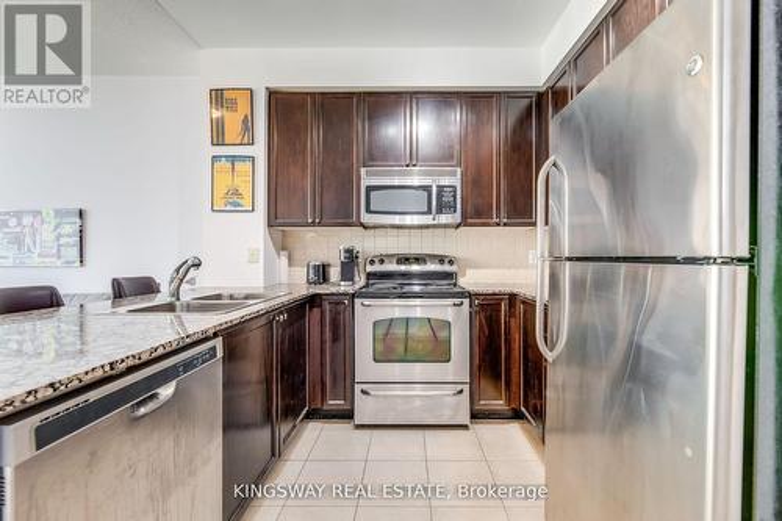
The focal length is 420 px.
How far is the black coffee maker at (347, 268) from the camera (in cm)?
326.4
